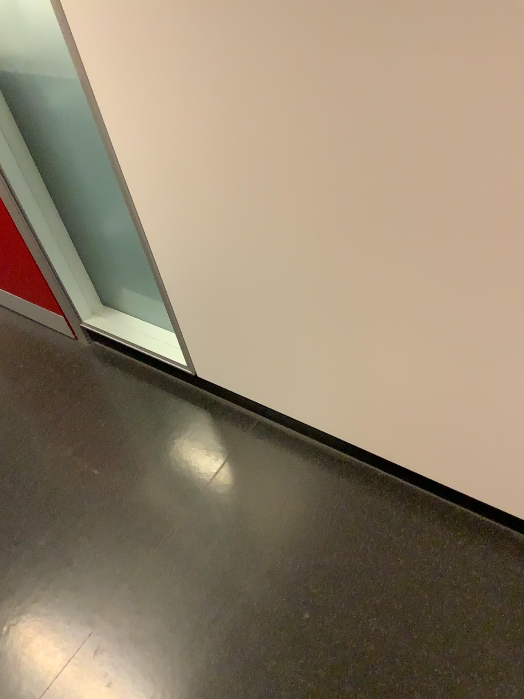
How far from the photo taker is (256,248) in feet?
3.45

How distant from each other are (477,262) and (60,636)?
1.10 metres

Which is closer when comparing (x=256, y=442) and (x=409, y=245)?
(x=409, y=245)

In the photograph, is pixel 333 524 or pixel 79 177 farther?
pixel 79 177

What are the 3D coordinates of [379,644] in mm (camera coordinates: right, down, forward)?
(225, 574, 1098)

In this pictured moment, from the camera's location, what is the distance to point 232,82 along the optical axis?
2.72ft

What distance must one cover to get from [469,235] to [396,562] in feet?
2.42

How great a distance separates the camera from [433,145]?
2.35 ft

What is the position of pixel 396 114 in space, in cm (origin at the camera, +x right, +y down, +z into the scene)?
(17, -28, 72)

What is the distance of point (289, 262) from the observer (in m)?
1.03

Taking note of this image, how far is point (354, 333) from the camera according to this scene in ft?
3.44

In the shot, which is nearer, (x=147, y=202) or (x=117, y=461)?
(x=147, y=202)

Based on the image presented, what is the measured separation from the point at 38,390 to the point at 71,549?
1.88 feet

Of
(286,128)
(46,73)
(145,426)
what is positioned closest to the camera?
(286,128)

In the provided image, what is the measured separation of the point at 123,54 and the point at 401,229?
0.52 meters

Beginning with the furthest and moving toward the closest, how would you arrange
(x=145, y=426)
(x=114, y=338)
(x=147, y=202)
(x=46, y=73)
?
(x=114, y=338) > (x=145, y=426) > (x=46, y=73) > (x=147, y=202)

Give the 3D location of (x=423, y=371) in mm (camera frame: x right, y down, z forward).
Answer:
(285, 51, 1014)

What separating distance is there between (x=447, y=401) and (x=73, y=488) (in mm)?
954

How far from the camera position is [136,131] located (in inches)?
40.2

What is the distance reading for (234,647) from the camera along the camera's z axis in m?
1.13

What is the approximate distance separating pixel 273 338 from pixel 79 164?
2.12 ft

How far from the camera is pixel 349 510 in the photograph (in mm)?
1300

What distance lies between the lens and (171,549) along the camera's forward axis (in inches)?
51.3
